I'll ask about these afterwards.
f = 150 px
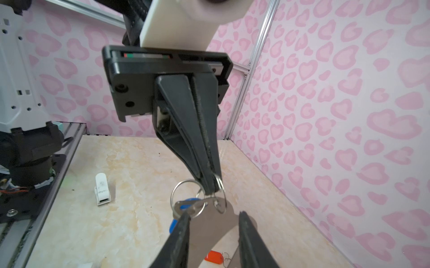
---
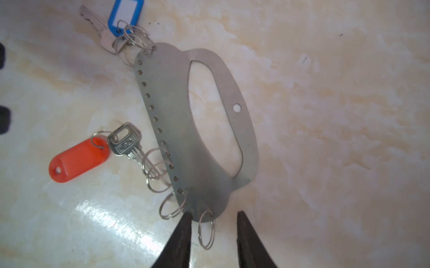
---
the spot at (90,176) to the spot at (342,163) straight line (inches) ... 8.8
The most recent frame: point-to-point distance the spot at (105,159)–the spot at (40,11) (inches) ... 5.5
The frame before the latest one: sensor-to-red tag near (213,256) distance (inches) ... 13.4
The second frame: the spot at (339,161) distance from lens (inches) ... 5.5
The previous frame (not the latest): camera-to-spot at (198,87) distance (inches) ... 4.3
